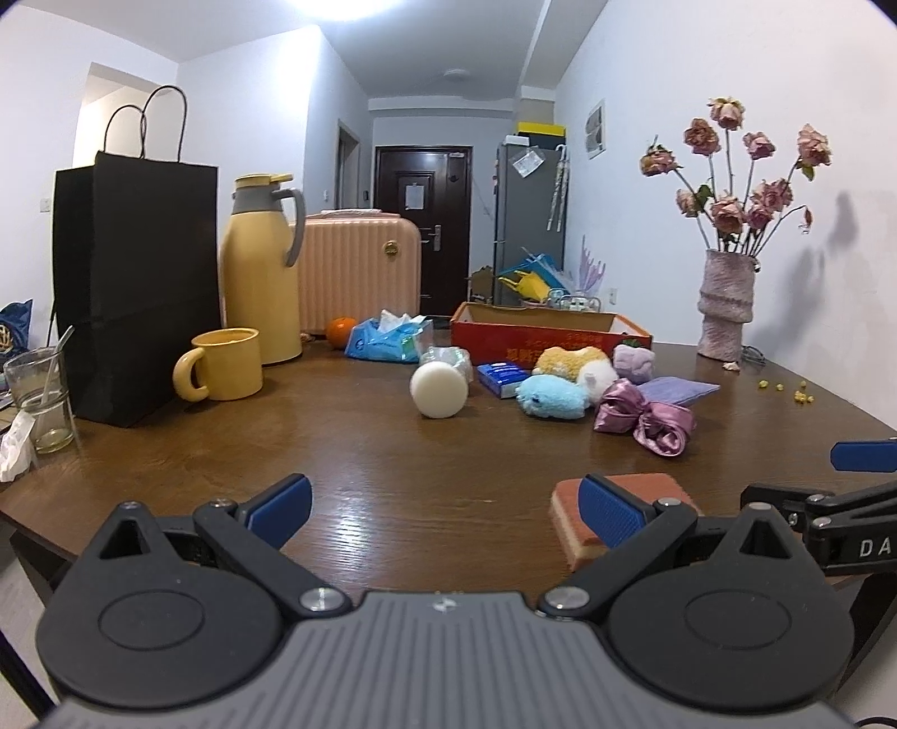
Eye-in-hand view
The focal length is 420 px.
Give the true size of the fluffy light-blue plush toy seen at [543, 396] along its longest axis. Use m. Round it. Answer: 0.08 metres.
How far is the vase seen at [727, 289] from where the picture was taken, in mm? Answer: 736 millimetres.
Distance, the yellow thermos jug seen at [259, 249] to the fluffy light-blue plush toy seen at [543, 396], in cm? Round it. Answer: 47 centimetres.
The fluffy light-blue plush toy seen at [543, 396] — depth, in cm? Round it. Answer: 47 centimetres.
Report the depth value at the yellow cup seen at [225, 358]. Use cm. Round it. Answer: 48 centimetres.
